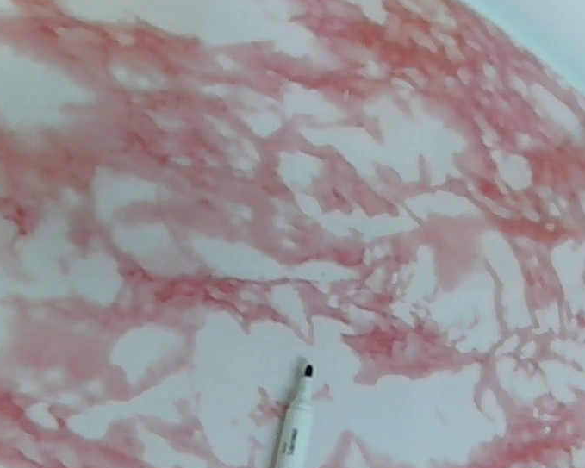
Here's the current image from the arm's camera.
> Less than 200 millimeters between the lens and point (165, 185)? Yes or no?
No
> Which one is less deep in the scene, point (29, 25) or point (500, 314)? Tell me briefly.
That would be point (29, 25).
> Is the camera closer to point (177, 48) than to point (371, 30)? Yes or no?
Yes
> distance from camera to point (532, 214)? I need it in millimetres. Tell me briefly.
Approximately 464 millimeters.
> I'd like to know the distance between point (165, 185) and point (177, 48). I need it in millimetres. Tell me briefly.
Around 94 millimeters.
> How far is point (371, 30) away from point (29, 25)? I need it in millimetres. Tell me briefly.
Estimated: 257 millimeters.
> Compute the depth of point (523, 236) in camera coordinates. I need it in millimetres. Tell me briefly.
Roughly 448 millimeters.
